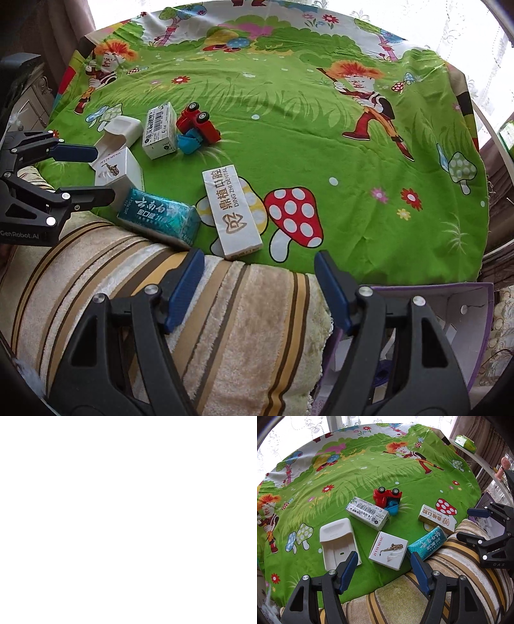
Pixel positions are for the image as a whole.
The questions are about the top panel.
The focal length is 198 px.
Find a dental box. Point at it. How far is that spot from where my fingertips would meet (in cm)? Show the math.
Where the fingertips would meet: pixel (261, 253), depth ~ 12.9 cm
Dental box: pixel (231, 211), depth ~ 15.5 cm
Ahead = object depth - fingertip depth = 15.5 - 12.9 = 2.6 cm
Right of the fingertips ~ -2.4 cm
Down from the fingertips ~ -2.6 cm
Total distance = sqrt(ahead**2 + right**2 + down**2) = sqrt(2.6**2 + (-2.4)**2 + (-2.6)**2) = 4.4 cm
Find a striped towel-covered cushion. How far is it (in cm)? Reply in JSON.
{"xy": [192, 320], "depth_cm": 7.9}
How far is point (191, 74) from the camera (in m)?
0.304
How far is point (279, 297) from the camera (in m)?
0.106
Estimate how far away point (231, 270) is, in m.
0.120
